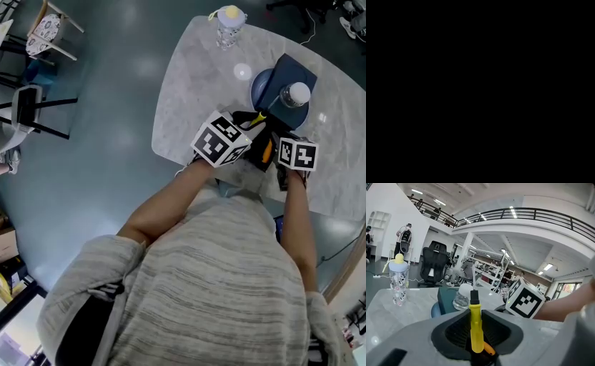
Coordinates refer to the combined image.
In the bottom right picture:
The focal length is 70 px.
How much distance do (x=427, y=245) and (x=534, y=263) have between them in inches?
306.10

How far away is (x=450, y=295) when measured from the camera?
320mm

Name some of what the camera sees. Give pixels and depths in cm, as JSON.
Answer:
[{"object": "yellow-handled screwdriver", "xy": [476, 322], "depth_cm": 9.9}]

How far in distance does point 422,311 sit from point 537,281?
6321 millimetres

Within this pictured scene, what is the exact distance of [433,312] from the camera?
0.779 feet

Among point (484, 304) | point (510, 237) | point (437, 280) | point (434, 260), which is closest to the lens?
point (484, 304)

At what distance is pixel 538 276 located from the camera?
443.3 centimetres

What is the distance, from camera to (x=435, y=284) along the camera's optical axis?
132.9 centimetres

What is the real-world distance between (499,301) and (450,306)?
1.959 ft

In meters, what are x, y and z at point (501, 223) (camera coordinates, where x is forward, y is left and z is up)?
(2.106, -0.798, 1.838)

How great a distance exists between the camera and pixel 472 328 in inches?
3.85

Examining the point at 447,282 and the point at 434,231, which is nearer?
the point at 447,282

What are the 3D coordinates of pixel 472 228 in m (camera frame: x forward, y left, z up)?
(3.071, 0.370, 2.331)

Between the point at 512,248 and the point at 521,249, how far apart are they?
613 millimetres

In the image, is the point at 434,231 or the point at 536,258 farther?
the point at 434,231

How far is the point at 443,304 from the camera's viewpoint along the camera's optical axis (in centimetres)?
24.4

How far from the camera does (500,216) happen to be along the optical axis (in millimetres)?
2411

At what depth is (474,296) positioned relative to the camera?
0.11 m
